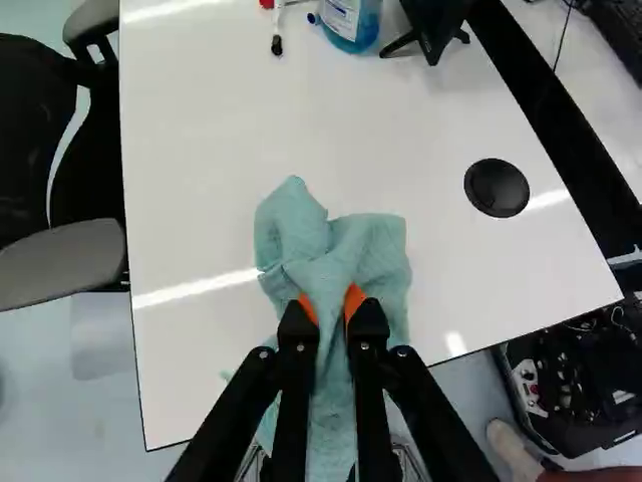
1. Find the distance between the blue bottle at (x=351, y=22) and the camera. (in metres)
roughly 0.343 metres
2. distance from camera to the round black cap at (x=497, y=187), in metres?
roughly 0.327 metres
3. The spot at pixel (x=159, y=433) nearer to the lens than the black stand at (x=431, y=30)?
yes
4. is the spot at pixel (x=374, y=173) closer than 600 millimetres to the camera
yes
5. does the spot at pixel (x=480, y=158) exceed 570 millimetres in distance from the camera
no
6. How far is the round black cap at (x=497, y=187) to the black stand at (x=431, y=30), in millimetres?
roughly 224 millimetres
